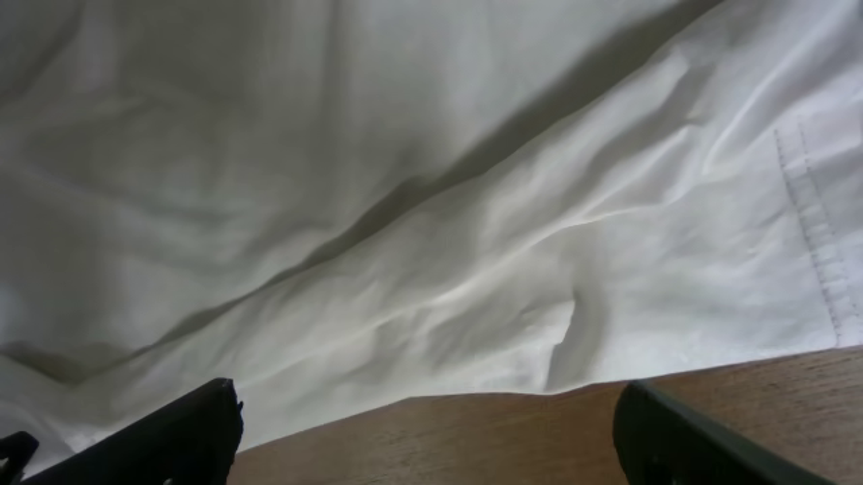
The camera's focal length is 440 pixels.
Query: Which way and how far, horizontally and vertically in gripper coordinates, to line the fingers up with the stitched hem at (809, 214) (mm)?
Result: 124 millimeters right; 20 millimeters up.
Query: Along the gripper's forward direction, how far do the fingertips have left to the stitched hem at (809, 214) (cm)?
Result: 6.1 centimeters.
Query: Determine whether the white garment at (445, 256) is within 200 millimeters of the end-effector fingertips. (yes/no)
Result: Yes.
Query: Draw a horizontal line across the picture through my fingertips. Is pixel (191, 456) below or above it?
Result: Below.
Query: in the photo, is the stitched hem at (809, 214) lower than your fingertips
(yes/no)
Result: No.
